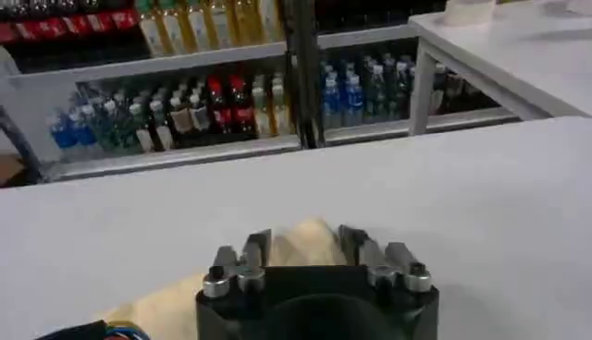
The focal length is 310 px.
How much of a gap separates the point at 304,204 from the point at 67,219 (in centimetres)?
16.2

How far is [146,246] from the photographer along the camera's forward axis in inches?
7.31

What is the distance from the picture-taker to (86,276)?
172 mm

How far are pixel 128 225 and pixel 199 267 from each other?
0.064 m

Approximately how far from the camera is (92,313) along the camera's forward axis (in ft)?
0.512

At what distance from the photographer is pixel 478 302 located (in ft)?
0.484

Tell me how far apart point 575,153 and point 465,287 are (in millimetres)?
155

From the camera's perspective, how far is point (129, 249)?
18.4 centimetres

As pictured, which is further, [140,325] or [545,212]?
[545,212]

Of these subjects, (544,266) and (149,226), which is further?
(149,226)

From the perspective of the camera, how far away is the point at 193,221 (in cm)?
19.8

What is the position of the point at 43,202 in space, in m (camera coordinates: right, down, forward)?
(-0.186, 0.020, 0.220)

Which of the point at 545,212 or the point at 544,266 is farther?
the point at 545,212

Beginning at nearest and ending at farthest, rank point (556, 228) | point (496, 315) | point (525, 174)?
point (496, 315), point (556, 228), point (525, 174)

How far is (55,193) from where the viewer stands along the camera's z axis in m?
0.227

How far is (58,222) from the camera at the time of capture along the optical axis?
205 millimetres

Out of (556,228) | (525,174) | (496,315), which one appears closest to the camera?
(496,315)

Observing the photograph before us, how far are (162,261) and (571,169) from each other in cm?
27.6

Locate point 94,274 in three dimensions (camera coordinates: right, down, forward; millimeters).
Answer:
(-117, 56, 173)

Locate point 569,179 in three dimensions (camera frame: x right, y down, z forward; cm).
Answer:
(18.1, 0.3, 20.4)

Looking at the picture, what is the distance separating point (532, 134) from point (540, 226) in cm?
10.1

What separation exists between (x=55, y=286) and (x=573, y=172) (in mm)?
333

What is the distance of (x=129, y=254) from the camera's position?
18.2 centimetres
